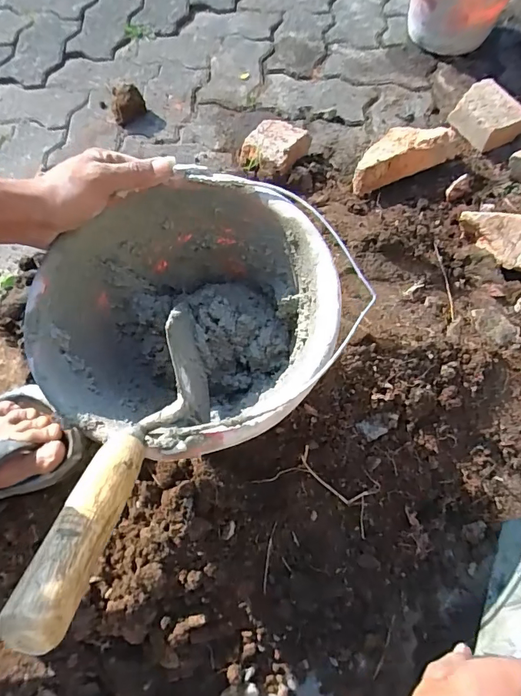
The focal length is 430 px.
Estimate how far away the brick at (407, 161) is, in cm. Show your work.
Edge pixels: (352, 182), (460, 137)
True span: about 20.3 cm
Span in pixels = sqrt((460 - 352)^2 + (182 - 137)^2) = 117 px
Distance = focal length * true span / span in pixels = 430 * 20.3 / 117 = 74.6 cm
